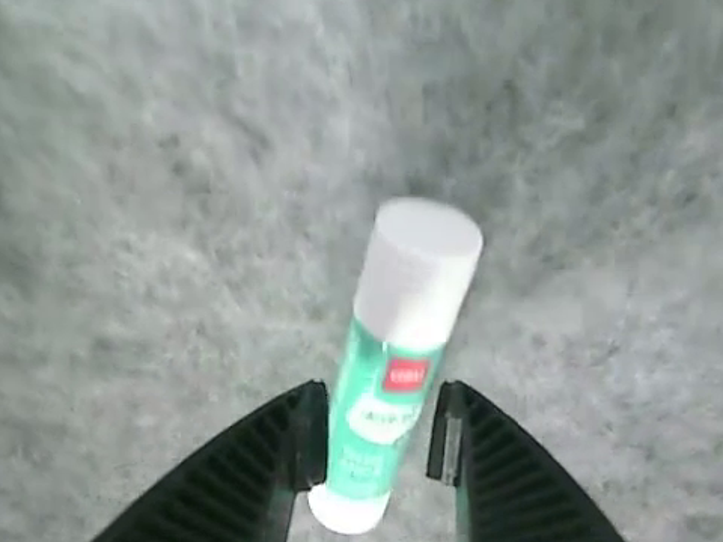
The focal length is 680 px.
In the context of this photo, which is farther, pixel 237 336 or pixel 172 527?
pixel 237 336

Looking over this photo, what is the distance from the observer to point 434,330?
0.412 ft

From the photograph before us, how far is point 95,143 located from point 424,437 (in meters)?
0.102

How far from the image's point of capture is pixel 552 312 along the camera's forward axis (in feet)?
0.477

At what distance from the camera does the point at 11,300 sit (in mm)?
148

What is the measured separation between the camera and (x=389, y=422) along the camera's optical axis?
0.455 feet

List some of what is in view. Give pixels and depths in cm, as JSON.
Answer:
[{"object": "green glue stick", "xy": [395, 341], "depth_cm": 12.7}]

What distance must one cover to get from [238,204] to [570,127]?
6.4 cm

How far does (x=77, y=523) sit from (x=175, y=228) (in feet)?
0.346

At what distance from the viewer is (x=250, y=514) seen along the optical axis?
96 mm

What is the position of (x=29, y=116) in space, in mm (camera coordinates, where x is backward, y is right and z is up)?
(-125, -59, 27)

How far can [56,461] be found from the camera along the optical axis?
0.177 meters

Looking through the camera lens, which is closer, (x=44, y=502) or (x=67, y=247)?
(x=67, y=247)

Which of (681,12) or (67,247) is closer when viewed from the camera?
(681,12)

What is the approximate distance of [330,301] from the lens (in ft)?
0.478

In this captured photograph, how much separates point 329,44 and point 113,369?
0.090 meters

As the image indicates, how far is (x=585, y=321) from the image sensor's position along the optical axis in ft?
0.481

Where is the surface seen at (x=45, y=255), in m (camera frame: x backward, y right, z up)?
(-0.141, -0.064, 0.003)
